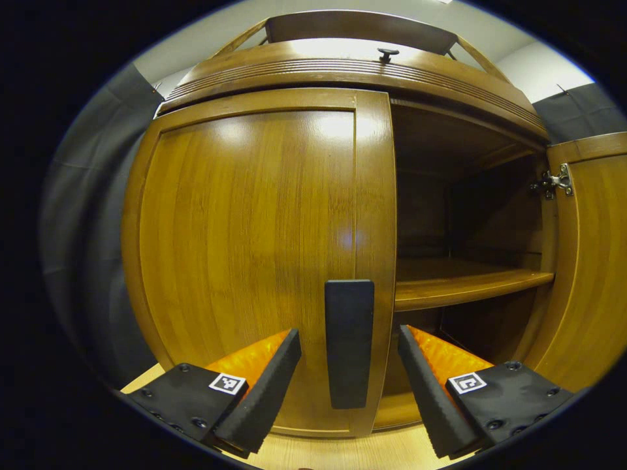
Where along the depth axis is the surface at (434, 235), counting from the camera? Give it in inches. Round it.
About 19in from the camera.
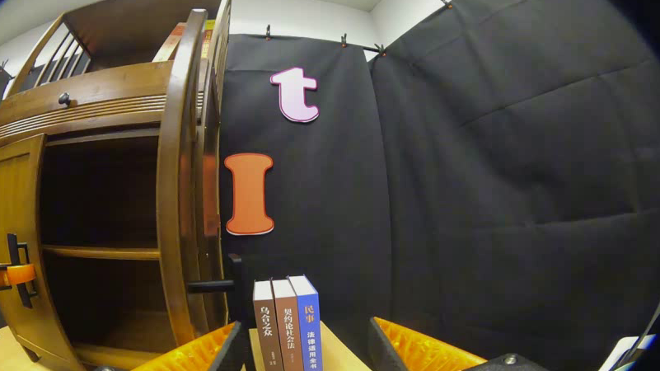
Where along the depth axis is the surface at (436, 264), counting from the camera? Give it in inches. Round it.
About 33in from the camera.
